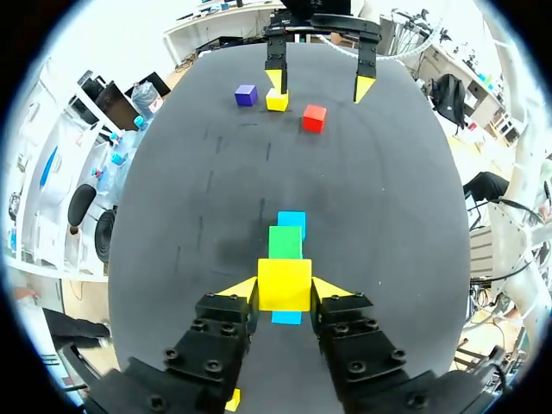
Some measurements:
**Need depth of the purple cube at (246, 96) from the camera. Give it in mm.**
~269 millimetres

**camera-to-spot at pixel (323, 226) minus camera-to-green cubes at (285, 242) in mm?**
~62 millimetres

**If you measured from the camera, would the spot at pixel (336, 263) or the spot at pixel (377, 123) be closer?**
the spot at pixel (336, 263)

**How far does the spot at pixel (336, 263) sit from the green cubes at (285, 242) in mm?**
~87 millimetres

